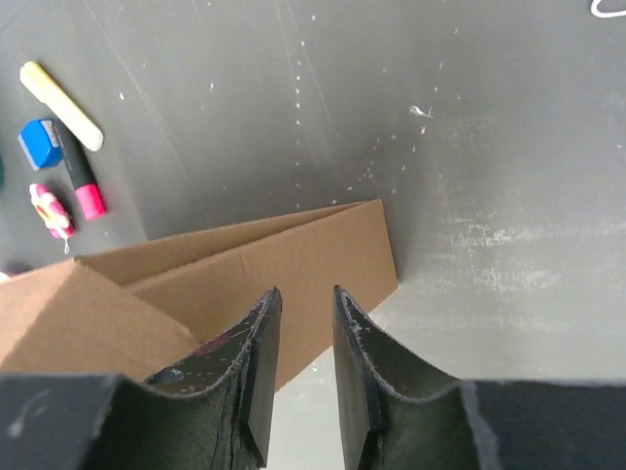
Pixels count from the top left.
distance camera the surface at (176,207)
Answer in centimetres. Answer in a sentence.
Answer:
The surface at (176,207) appears at a camera distance of 36.8 centimetres.
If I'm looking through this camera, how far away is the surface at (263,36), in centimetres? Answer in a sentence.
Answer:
The surface at (263,36) lies at roughly 26.7 centimetres from the camera.
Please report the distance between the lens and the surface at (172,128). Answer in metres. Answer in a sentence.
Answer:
The camera sees the surface at (172,128) at a depth of 0.340 metres.
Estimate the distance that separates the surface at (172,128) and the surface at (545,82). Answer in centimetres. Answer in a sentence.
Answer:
The vector from the surface at (172,128) to the surface at (545,82) has a length of 27.3 centimetres.
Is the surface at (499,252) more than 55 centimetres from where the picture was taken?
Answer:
No
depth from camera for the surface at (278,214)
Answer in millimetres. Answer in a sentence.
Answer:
The distance from the camera to the surface at (278,214) is 306 millimetres.
